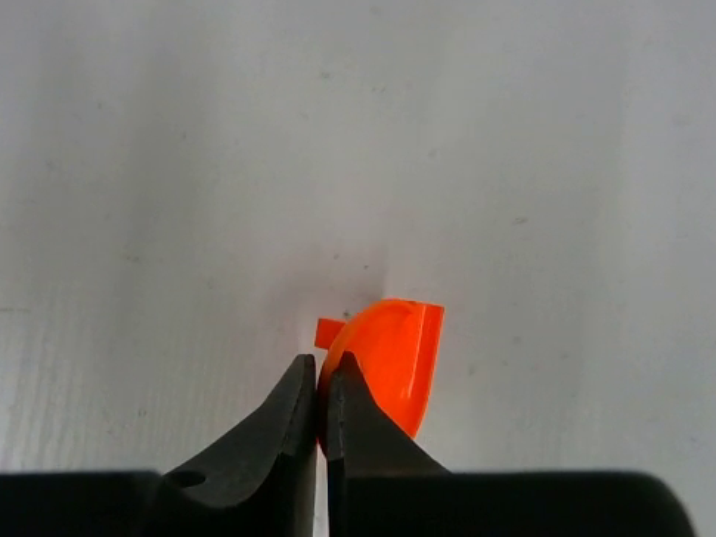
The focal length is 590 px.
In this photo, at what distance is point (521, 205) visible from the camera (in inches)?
8.39

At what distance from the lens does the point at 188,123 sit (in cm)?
19.4

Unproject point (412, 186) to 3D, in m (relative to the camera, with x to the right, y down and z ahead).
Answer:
(0.019, -0.029, 0.206)

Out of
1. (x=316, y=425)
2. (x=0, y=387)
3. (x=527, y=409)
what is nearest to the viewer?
(x=316, y=425)

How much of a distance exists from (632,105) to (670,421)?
120 millimetres

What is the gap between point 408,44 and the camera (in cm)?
21.2

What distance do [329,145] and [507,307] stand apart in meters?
0.084

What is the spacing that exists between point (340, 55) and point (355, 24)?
13mm

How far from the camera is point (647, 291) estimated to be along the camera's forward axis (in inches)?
8.61

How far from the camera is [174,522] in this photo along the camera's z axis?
3.6cm

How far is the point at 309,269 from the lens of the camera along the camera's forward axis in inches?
7.74

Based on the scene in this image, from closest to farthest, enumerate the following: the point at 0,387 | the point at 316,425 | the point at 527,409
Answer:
the point at 316,425
the point at 0,387
the point at 527,409

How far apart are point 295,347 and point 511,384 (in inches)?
3.04

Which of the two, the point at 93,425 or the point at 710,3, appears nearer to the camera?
the point at 93,425

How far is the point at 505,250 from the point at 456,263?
1.9cm

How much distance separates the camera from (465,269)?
0.678ft

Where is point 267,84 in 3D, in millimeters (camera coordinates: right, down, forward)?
(-31, -62, 201)

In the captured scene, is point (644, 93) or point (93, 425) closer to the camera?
point (93, 425)

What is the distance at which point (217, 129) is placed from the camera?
19.6 cm

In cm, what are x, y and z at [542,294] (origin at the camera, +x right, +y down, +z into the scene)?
(6.6, 0.9, 21.1)

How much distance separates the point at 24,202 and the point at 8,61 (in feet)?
0.152

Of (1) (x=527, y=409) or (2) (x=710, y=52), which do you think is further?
(2) (x=710, y=52)

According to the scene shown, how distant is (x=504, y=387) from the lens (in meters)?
0.205
